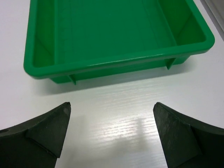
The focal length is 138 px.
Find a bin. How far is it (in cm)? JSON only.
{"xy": [115, 64], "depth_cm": 17.2}
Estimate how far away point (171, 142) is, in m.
0.10
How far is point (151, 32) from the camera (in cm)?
25.3
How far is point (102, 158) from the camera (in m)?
0.17
